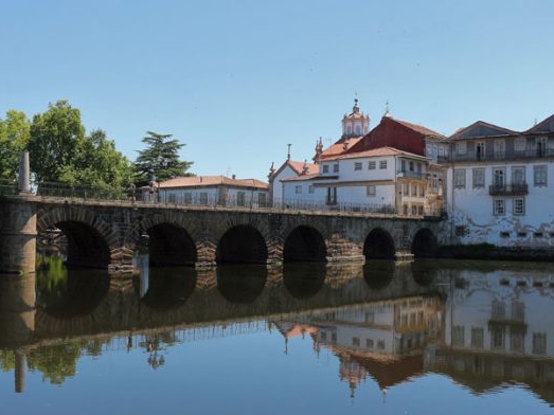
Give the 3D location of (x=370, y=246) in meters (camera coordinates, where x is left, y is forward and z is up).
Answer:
(-8.23, 53.97, -3.41)

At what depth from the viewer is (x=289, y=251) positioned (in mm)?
47837

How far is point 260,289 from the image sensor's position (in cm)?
2795

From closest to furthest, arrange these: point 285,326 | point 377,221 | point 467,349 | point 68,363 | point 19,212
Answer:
point 68,363 < point 467,349 < point 285,326 < point 19,212 < point 377,221

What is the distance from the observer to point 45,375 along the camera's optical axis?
12769mm

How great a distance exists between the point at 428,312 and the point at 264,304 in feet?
20.1

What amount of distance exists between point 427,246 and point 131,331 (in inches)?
1692

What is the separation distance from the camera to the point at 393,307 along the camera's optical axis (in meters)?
23.7

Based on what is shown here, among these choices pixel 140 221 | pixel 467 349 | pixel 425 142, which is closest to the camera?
pixel 467 349

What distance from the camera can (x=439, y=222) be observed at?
2202 inches

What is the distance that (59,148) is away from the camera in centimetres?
5417

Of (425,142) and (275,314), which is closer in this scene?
(275,314)

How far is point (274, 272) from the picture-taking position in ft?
120

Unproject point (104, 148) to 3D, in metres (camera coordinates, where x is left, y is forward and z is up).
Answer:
(15.31, 55.14, 5.22)

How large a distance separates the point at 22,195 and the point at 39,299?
808 centimetres

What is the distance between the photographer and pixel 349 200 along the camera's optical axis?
56.8 meters

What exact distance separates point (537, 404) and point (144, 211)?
26.1 m

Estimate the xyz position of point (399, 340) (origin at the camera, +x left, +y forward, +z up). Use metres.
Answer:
(-3.54, 17.58, -3.83)

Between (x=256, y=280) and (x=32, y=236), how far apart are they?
11.1 metres

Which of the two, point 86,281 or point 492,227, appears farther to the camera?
point 492,227

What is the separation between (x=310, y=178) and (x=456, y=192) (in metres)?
14.2

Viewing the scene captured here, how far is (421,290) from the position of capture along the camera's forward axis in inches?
1145
